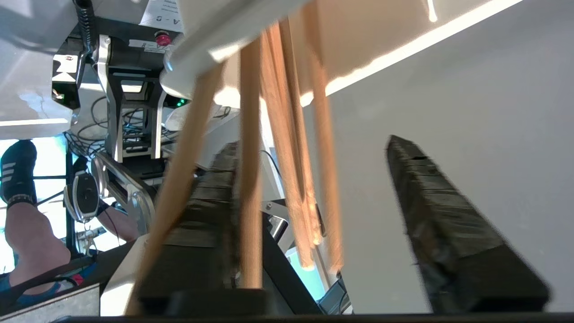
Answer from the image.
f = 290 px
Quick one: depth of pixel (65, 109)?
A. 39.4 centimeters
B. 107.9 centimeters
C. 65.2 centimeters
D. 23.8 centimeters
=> C
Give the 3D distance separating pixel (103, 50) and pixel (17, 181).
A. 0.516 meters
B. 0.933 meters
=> B
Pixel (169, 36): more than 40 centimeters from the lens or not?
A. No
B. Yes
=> B
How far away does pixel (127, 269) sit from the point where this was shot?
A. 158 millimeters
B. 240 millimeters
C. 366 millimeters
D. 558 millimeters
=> C
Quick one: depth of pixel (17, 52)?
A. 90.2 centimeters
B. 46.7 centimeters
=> B
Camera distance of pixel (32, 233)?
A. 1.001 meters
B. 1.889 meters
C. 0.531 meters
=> A
